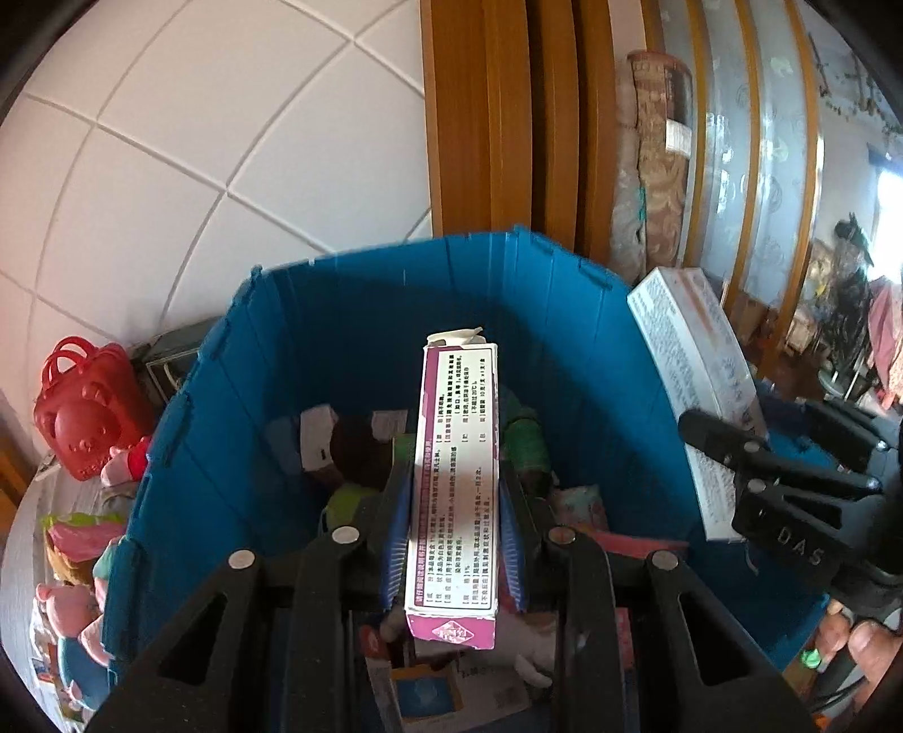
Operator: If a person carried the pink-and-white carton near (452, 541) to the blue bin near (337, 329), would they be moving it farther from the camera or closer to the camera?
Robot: farther
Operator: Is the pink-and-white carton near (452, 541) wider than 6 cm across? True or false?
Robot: false
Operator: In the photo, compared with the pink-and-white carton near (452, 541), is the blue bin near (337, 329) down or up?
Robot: up
